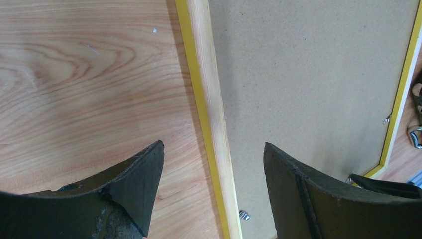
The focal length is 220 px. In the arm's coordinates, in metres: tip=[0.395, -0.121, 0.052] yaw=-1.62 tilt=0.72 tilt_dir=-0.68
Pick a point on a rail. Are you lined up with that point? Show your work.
Rail: pixel (208, 99)
Where the gripper would land, going straight down: (189, 126)
Gap right in the picture ≈ 0.010 m
Gap up in the picture ≈ 0.026 m
Picture right, in the arm's axes = (cos(yaw), sin(yaw)) = (cos(-1.62), sin(-1.62)) = (-0.049, -0.999)
Picture up, in the arm's axes = (-sin(yaw), cos(yaw)) = (0.999, -0.049)
Move = gap right · picture right + gap up · picture up = 0.010 · (-0.049, -0.999) + 0.026 · (0.999, -0.049) = (0.025, -0.011) m
Target = tip + move = (0.395, -0.121) + (0.025, -0.011) = (0.420, -0.132) m
Length of the move = √(0.025² + (-0.011)²) = 0.027 m
Lined up (within 0.02 m)? 0.027 ≥ 0.02, so no
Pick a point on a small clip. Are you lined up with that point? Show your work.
Small clip: pixel (244, 215)
Where the gripper would land, going straight down: (189, 126)
Gap right in the picture ≈ 0.064 m
Gap up in the picture ≈ -0.120 m
Picture right, in the arm's axes = (cos(yaw), sin(yaw)) = (cos(-1.62), sin(-1.62)) = (-0.049, -0.999)
Picture up, in the arm's axes = (-sin(yaw), cos(yaw)) = (0.999, -0.049)
Move = gap right · picture right + gap up · picture up = 0.064 · (-0.049, -0.999) + (-0.120) · (0.999, -0.049) = (-0.123, -0.058) m
Target = tip + move = (0.395, -0.121) + (-0.123, -0.058) = (0.272, -0.179) m
Length of the move = √((-0.123)² + (-0.058)²) = 0.136 m
Lined up (within 0.02 m)? 0.136 ≥ 0.02, so no
